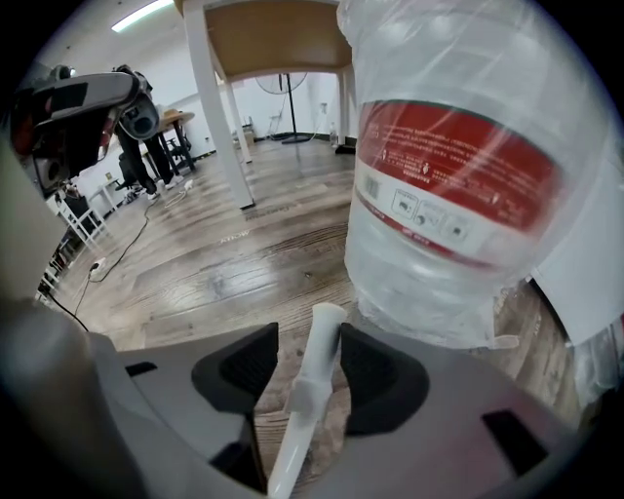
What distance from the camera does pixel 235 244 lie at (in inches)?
13.88

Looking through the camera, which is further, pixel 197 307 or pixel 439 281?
pixel 197 307

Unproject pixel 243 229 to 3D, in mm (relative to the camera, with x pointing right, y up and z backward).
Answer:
(-194, 65, -391)

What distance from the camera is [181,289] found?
0.265m

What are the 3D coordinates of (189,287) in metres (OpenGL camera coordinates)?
(-0.274, -0.078, -0.270)

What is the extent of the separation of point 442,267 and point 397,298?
6.8 cm

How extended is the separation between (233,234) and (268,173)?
51.9 cm

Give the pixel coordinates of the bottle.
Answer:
(458, 185)

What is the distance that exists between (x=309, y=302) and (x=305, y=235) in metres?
0.170

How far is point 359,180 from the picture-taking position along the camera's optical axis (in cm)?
14.5

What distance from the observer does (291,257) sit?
1.004ft

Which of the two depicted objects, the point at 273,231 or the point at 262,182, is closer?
the point at 273,231

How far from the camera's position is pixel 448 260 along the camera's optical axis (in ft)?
0.297

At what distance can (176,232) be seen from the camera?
0.437 m

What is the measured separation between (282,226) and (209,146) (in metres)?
3.746

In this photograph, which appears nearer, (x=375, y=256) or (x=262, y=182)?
(x=375, y=256)

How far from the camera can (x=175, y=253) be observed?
35.2cm

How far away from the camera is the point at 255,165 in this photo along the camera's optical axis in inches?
36.98
